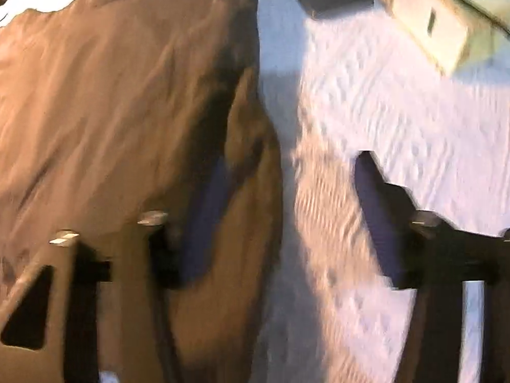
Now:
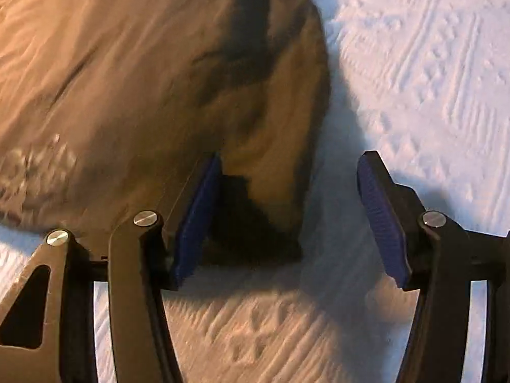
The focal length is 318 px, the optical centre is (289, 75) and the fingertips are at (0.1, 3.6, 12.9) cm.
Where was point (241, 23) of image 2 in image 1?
[196, 155]
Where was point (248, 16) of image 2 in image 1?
[204, 146]
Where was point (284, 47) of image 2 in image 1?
[237, 191]
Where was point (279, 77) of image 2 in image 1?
[230, 227]
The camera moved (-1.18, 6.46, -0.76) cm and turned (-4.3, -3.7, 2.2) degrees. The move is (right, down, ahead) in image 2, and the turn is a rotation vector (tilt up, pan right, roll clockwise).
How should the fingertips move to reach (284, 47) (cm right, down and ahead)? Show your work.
In image 1: (237, 191)
Lens distortion: small
Corrected for the turn = (237, 191) rotated by (4.3, 3.7, -2.2) degrees = (263, 165)
Parallax in y = 165 - 47 = 118 px
Pixels from centre = 165 - 75 = 90 px
Depth = (focal length * move down - pixels from centre * move ahead) / parallax = (318 * 6.46 - 90 * (-0.76)) / 118 = (2054.28 - (-68.4)) / 118 = 2122.68 / 118 = 18.0 cm
Right of the camera = (x - centre x) * depth / focal length = (284 - 289) * 18.0 / 318 = -0.3 cm
Down from the camera = (y - centre y) * depth / focal length = (47 - 75) * 18.0 / 318 = -1.6 cm
Offset = (right, down, depth) - fingertips = (-0.3, -1.6, 18.0) - (0.1, 3.6, 12.9) = (-0.4, -5.2, 5.1) cm
Would the fingertips close on that exact spot? no
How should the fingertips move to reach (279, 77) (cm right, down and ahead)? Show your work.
In image 1: (230, 227)
Lens distortion: too large to triangulate
Depth by eye ≈ 15.8 cm
Right of the camera = (x - centre x) * depth / focal length = (279 - 289) * 15.8 / 318 = -0.5 cm
Down from the camera = (y - centre y) * depth / focal length = (77 - 75) * 15.8 / 318 = 0.1 cm
Offset = (right, down, depth) - fingertips = (-0.5, 0.1, 15.8) - (0.1, 3.6, 12.9) = (-0.6, -3.5, 2.9) cm
Would the fingertips close on that exact spot? no
